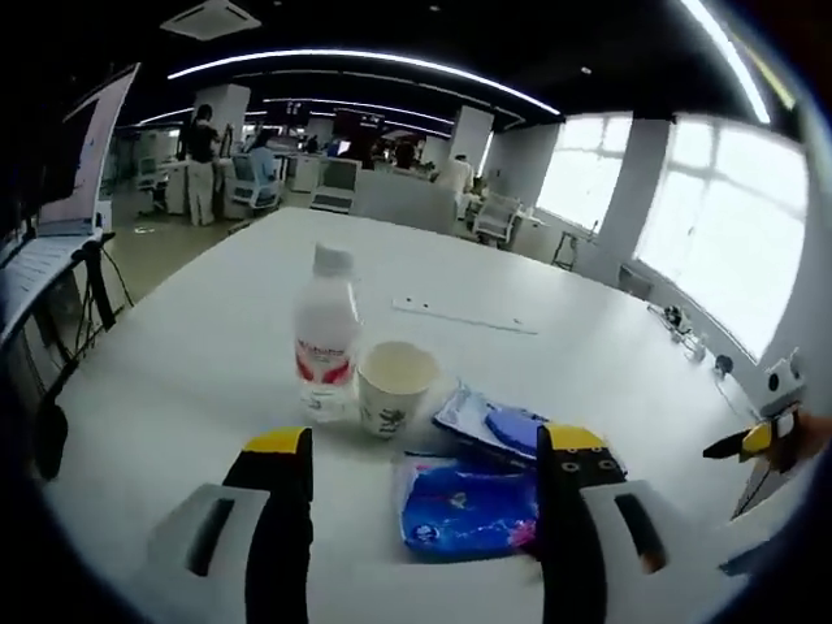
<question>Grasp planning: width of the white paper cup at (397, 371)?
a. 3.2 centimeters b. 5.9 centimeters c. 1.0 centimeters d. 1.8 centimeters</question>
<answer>b. 5.9 centimeters</answer>
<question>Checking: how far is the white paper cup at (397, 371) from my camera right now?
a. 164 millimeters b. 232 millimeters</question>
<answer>b. 232 millimeters</answer>
